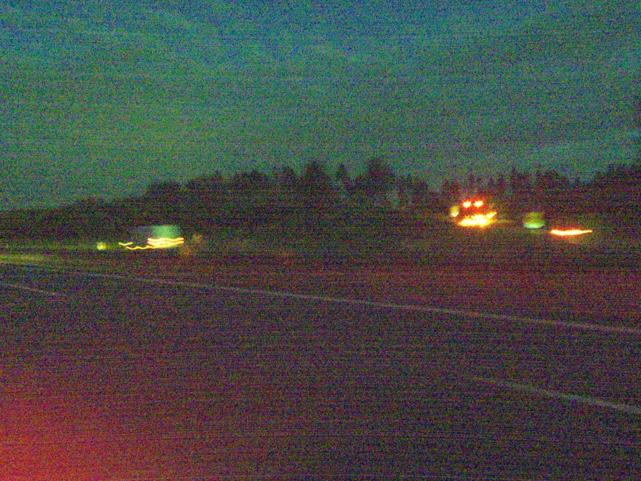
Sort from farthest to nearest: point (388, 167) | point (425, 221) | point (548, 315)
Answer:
point (388, 167) > point (425, 221) > point (548, 315)

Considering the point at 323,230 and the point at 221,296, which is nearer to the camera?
the point at 221,296

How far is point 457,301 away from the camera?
9.89 meters

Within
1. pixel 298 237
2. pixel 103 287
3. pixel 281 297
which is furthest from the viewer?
pixel 298 237

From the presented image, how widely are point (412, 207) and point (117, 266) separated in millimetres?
30969

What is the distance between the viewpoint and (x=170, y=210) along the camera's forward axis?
78.9 m

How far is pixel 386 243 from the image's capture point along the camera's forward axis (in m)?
37.4

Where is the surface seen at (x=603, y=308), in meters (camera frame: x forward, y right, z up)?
(8.11, 5.03, -1.17)

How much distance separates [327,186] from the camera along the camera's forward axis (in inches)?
2184

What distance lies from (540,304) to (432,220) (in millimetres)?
31976

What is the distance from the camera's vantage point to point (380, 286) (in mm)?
11386

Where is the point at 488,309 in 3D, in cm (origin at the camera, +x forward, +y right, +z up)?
(897, 329, -131)

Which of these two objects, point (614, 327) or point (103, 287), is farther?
point (103, 287)

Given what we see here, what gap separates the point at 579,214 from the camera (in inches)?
2563

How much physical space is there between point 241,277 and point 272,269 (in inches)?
58.2

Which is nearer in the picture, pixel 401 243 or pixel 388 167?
pixel 401 243

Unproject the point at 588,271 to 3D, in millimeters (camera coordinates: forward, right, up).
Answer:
(8430, 4948, -567)

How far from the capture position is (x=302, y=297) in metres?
11.2

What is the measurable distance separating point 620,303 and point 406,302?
13.2ft

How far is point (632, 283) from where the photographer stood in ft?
26.1

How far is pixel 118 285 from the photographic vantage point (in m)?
15.2

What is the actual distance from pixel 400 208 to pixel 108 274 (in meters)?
34.2

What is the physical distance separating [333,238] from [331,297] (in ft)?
103
